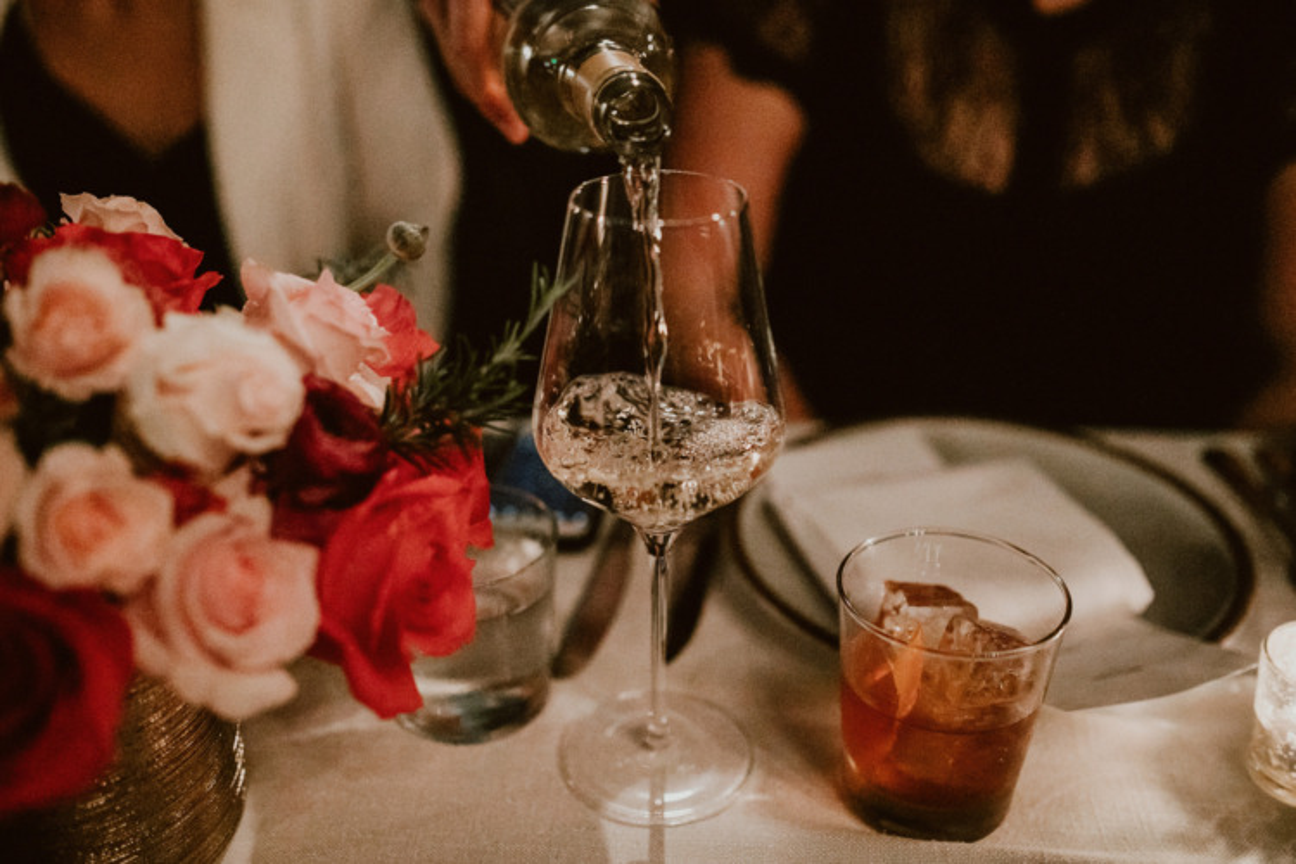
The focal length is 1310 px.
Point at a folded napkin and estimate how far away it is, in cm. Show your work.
Location: (965, 508)
Edge pixels: (771, 484), (1141, 567)
Apparent size = √((1141 − 771)² + (567 − 484)²) = 379 px
Real size ≈ 17.2 cm
Depth = focal length × real size / apparent size = 1310 × 17.2 / 379 = 59.5 cm
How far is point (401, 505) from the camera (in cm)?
36.2
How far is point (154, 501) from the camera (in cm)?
32.0
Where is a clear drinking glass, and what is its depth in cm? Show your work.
Location: (657, 446)
Edge pixels: (657, 819), (662, 171)
Apparent size = √((662 − 657)² + (819 − 171)²) = 648 px
Real size ≈ 22.9 cm
Depth = focal length × real size / apparent size = 1310 × 22.9 / 648 = 46.3 cm
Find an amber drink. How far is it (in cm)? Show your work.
Location: (942, 678)
Edge pixels: (921, 833), (963, 533)
Apparent size = √((963 − 921)² + (833 − 533)²) = 303 px
Real size ≈ 10.4 cm
Depth = focal length × real size / apparent size = 1310 × 10.4 / 303 = 45.0 cm
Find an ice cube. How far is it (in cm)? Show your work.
Location: (978, 673)
Edge pixels: (942, 721), (1011, 629)
Apparent size = √((1011 − 942)² + (721 − 629)²) = 115 px
Real size ≈ 3.8 cm
Depth = focal length × real size / apparent size = 1310 × 3.8 / 115 = 43.3 cm
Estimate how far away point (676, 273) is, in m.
0.450
